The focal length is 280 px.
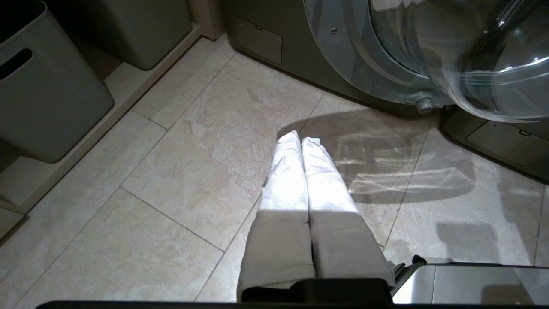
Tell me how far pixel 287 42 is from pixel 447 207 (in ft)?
2.063

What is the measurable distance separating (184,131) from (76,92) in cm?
27.5

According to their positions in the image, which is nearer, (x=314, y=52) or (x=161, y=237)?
(x=161, y=237)

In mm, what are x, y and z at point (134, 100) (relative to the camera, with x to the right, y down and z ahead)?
(-432, -179, 836)

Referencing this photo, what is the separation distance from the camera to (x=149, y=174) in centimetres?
75.7

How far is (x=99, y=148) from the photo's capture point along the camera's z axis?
786 millimetres

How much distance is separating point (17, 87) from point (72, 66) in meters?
0.114

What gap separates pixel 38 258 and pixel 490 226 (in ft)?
3.716

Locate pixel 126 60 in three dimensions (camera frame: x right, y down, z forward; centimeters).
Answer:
(-46.5, -30.6, 85.1)

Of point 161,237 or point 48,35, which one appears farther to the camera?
point 161,237

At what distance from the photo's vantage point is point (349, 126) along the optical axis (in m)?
0.837

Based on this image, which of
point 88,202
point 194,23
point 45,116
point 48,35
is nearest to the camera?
point 48,35

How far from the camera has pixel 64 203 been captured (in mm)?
720

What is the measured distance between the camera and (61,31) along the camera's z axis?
0.574m

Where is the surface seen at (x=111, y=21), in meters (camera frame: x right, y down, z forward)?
(-0.417, -0.349, 0.691)

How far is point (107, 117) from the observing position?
77.9 centimetres

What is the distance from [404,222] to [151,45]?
2.826 feet

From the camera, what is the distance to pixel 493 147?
748 mm

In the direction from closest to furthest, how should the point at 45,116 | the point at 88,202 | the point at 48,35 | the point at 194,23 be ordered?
the point at 48,35, the point at 45,116, the point at 88,202, the point at 194,23

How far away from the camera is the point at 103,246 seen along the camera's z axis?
0.675 m

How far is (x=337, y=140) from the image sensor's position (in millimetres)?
814

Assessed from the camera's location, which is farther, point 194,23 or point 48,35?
point 194,23

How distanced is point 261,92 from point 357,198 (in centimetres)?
43.9
